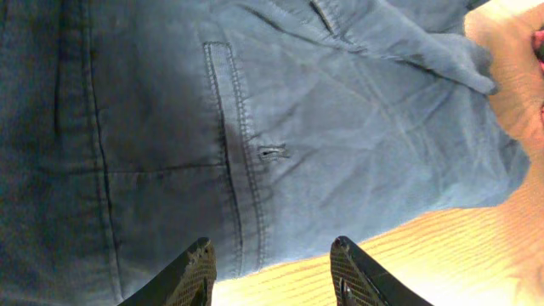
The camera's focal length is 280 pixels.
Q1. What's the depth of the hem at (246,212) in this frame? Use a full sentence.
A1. In this image, the depth of the hem at (246,212) is roughly 13.4 centimetres.

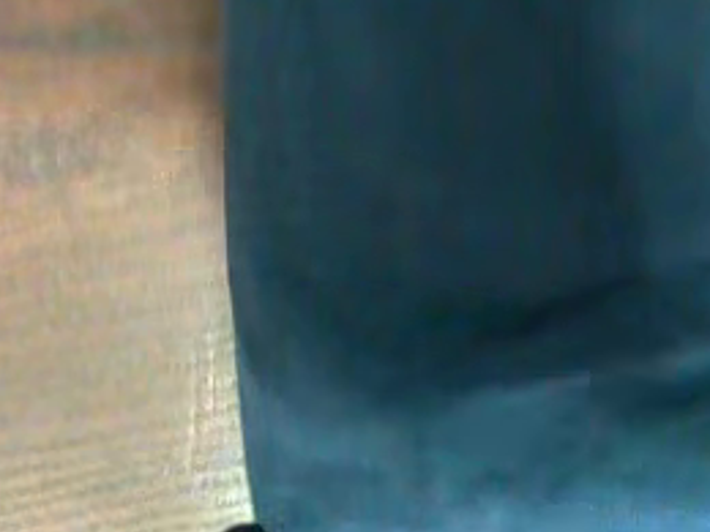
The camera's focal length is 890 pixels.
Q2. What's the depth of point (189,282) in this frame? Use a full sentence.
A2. In this image, the depth of point (189,282) is roughly 16.4 centimetres.

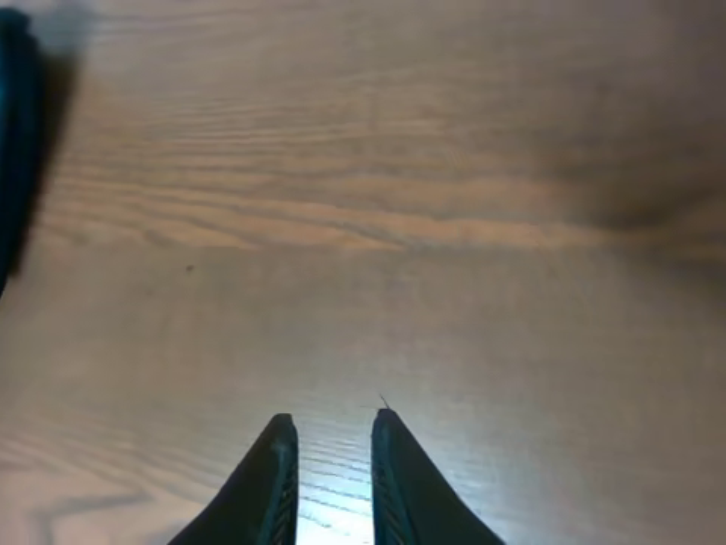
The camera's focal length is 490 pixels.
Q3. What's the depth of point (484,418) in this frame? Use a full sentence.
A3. In this image, the depth of point (484,418) is roughly 27.9 centimetres.

